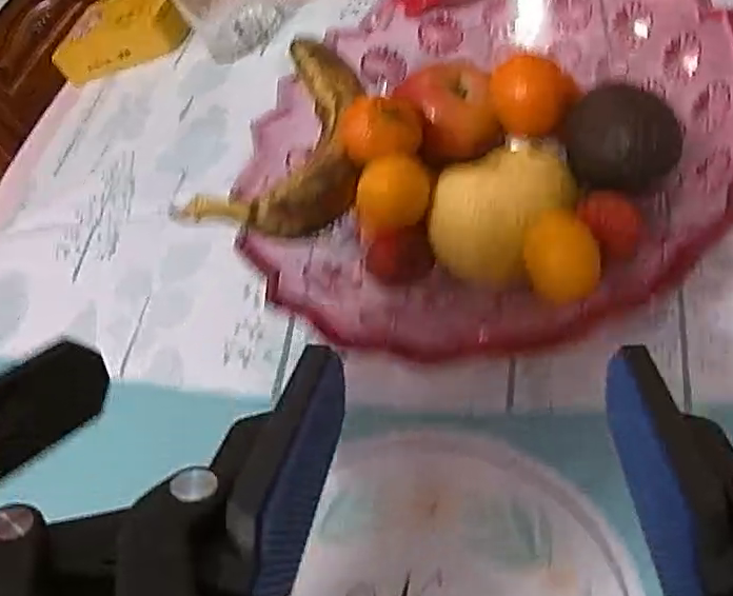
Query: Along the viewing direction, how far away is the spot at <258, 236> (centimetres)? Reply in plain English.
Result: I'd estimate 31.0 cm.
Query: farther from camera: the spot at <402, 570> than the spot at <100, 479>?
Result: nope
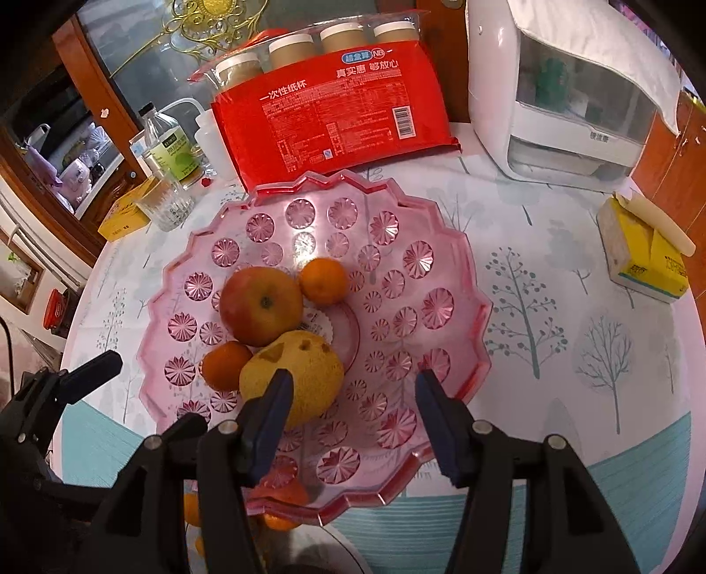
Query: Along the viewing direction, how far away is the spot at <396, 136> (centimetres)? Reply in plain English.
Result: I'd estimate 28.0 cm.
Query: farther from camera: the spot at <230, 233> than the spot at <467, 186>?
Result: nope
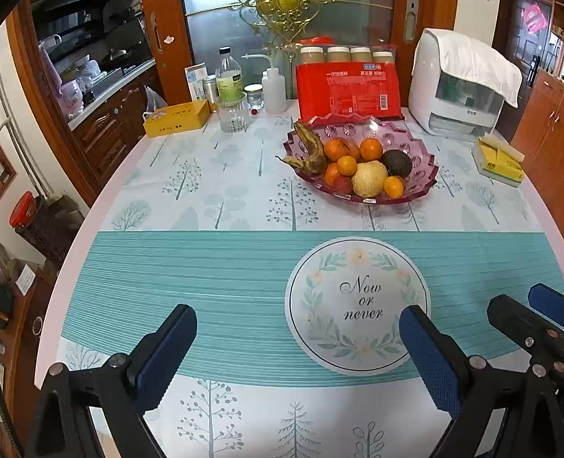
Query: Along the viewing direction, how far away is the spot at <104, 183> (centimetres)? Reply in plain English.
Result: I'd estimate 124.2 cm.
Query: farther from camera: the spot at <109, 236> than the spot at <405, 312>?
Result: yep
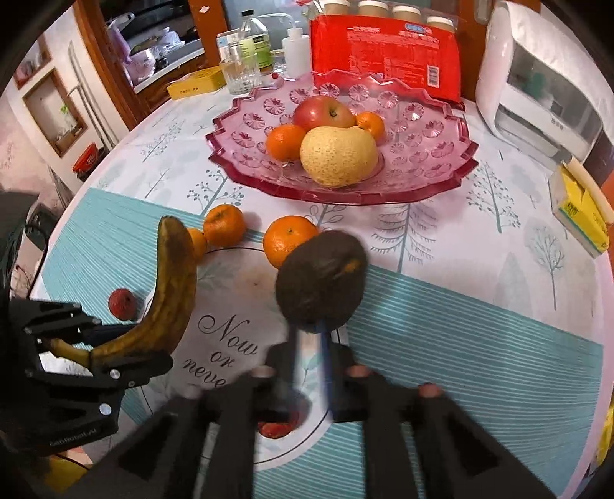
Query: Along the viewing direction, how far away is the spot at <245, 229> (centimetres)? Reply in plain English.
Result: I'd estimate 20.7 cm.
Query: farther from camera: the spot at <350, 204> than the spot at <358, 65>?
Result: nope
